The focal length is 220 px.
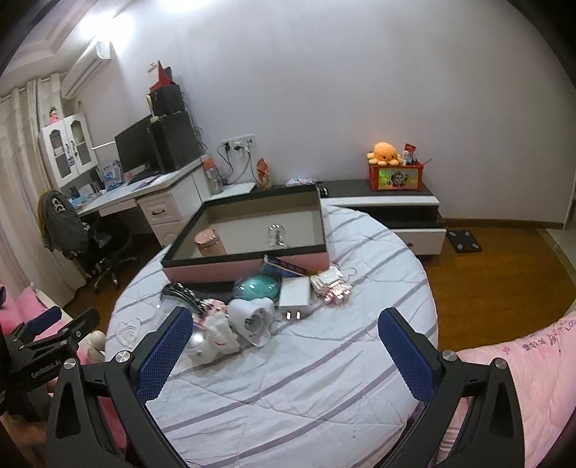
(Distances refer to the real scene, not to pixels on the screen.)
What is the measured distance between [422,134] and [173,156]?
1629 millimetres

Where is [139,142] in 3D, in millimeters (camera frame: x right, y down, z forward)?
(-1129, -819, 1322)

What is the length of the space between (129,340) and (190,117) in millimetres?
1585

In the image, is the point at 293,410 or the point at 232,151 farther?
the point at 232,151

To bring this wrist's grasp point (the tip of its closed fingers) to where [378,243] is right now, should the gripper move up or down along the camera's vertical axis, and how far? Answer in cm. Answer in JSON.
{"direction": "up", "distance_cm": 4.2}

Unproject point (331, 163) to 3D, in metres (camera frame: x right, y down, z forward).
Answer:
(0.316, -0.561, 1.396)

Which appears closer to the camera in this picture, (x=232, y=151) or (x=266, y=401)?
(x=266, y=401)

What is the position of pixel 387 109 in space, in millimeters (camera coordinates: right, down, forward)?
(651, -865, 1094)

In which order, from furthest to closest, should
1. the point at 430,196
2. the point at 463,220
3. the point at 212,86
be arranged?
the point at 463,220 → the point at 212,86 → the point at 430,196

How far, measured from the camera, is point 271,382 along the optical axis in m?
0.21

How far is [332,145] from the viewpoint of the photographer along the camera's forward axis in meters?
1.32

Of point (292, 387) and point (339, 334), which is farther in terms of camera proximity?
point (339, 334)

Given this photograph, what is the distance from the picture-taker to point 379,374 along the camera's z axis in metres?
0.19

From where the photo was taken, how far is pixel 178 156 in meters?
1.24

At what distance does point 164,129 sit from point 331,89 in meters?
1.05

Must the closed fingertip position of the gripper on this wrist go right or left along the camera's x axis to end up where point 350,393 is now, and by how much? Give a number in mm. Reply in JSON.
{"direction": "right", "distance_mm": 66}

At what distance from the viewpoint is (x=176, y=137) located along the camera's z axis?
1188 mm

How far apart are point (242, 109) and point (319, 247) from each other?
1366 mm

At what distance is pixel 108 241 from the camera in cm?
149.3

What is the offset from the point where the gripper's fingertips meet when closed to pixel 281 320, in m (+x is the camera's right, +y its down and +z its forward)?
(-0.005, 0.061, 0.152)

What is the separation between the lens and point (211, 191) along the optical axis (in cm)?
152.7

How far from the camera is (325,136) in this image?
1.29 metres

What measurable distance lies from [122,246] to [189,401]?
2.12m

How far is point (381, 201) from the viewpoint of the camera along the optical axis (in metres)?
1.12

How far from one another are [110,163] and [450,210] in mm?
3169

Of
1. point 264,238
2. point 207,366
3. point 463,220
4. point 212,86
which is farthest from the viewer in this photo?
point 463,220

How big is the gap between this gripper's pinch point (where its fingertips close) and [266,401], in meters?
0.14
